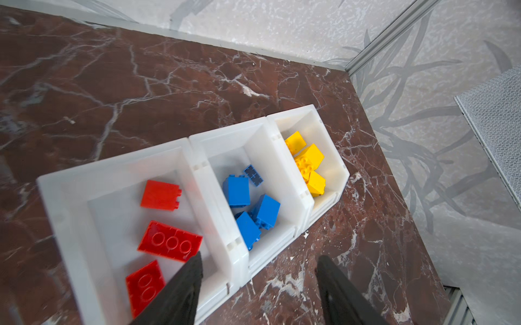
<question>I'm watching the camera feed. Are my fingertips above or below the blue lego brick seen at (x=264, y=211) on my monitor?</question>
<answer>below</answer>
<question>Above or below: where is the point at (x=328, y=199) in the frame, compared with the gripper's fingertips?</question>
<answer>above</answer>
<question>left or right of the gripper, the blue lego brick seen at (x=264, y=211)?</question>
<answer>right</answer>
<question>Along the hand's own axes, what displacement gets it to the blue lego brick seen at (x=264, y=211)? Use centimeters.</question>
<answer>right by 1.1, then down by 10.0, then forward by 15.5</answer>
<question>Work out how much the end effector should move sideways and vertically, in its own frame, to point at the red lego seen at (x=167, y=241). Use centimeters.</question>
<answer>left by 10.7, then down by 8.8</answer>
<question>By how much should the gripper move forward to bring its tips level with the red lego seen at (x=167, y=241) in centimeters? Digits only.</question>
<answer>9.3</answer>
